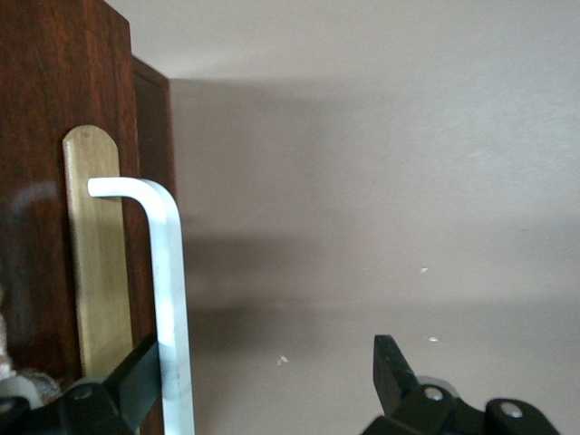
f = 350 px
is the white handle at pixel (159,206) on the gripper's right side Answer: no
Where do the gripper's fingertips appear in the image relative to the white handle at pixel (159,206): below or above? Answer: below
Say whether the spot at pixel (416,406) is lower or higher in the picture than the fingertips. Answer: lower
